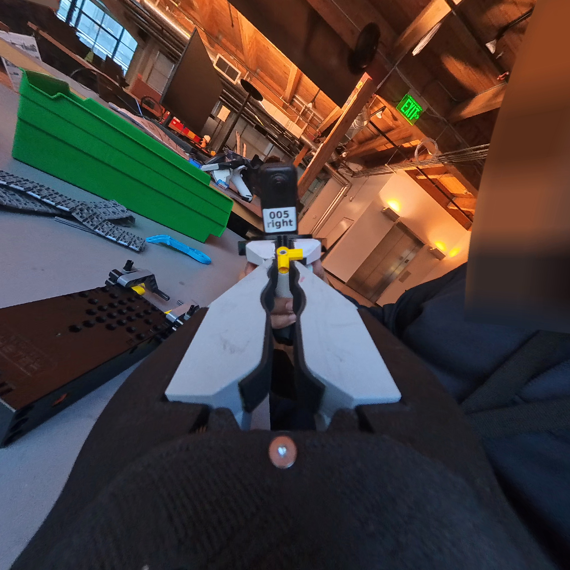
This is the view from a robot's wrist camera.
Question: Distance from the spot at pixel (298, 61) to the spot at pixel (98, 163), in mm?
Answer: 4436

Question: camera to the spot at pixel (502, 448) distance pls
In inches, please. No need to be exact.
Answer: 7

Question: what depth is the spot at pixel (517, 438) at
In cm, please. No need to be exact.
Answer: 18

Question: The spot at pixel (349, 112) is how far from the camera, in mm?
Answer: 3395

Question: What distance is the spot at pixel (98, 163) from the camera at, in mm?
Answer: 336

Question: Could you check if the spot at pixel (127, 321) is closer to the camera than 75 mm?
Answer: No

